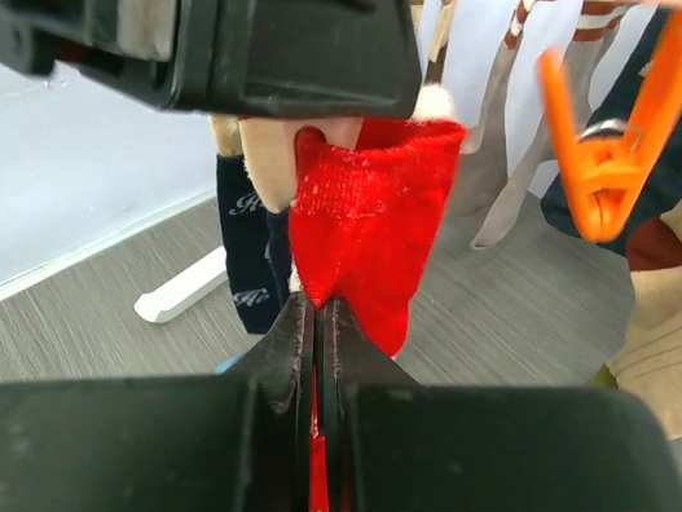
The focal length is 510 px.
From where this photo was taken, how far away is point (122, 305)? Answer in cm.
~52.9 cm
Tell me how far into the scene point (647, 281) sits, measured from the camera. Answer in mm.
~391 mm
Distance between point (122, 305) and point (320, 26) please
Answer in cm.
~49.6 cm
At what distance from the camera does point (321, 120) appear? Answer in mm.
~122 mm
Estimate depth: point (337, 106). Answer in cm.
~10.5 cm
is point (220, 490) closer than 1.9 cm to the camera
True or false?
false
